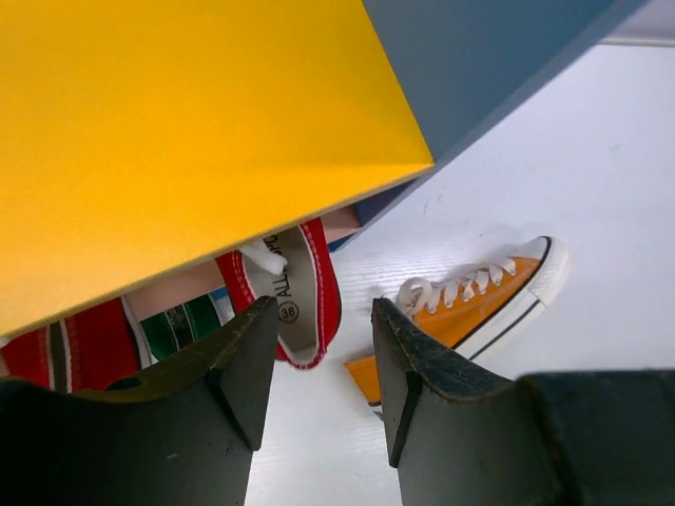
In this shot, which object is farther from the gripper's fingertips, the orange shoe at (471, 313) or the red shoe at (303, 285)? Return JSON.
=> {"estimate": "orange shoe"}
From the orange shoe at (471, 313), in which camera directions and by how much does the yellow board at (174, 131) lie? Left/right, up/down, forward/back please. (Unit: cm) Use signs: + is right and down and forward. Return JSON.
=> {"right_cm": -17.8, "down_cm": -9.5, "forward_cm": -23.3}
